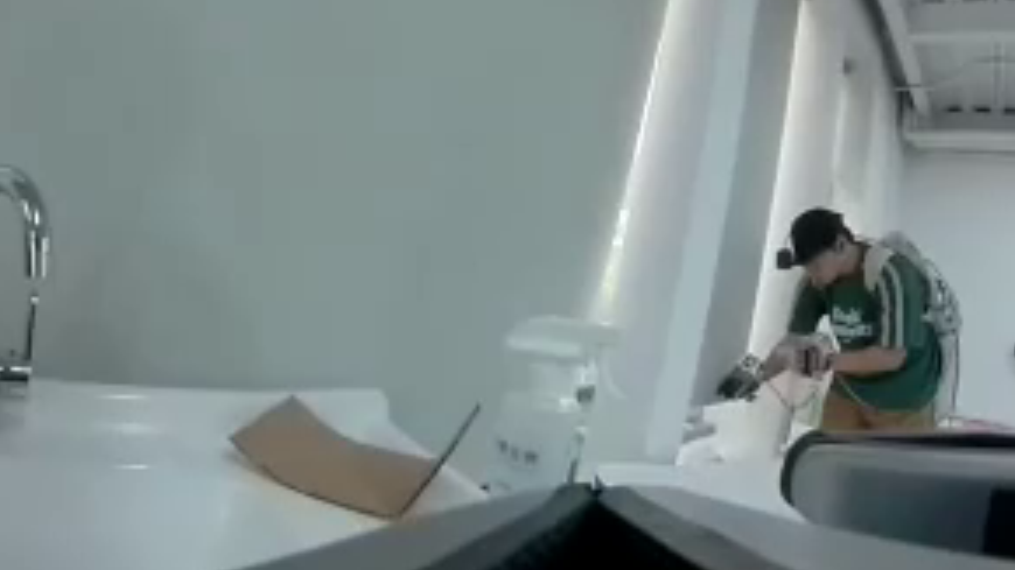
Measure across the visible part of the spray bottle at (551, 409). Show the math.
Real size ≈ 6.7 cm
Edges: (503, 402), (590, 415)
Apparent size = √((590 - 503)² + (415 - 402)²) = 88 px
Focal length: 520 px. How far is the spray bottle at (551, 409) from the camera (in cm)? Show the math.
Distance = focal length · real size / apparent size = 520 · 6.7 / 88 = 39.6 cm
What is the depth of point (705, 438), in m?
2.16
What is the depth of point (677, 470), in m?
1.27
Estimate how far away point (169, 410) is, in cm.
48.1
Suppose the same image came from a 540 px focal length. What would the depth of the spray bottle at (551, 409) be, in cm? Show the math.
Distance = focal length · real size / apparent size = 540 · 6.7 / 88 = 41.1 cm
